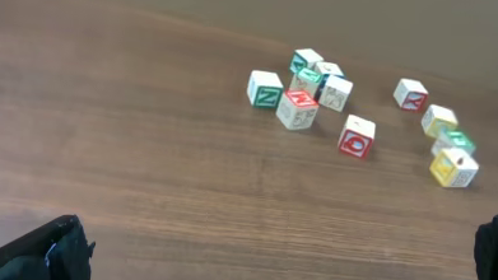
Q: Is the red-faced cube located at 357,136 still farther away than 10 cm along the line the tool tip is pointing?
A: yep
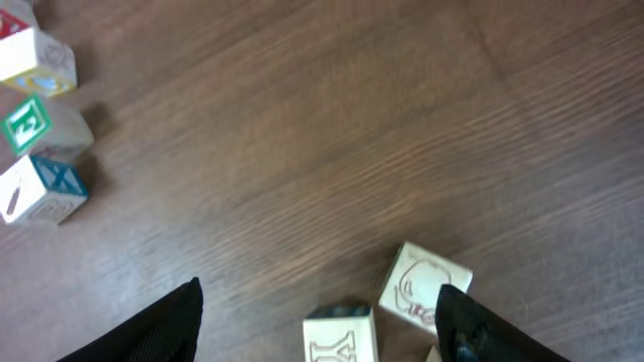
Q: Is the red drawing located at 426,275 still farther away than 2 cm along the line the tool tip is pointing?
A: yep
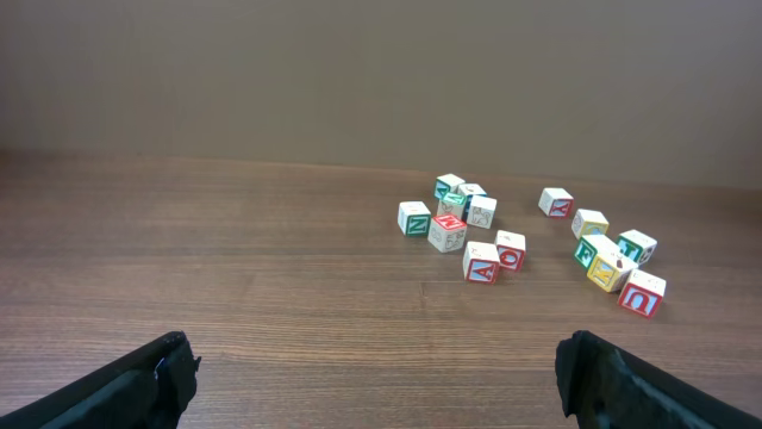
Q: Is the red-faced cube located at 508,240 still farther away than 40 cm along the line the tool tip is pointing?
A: nope
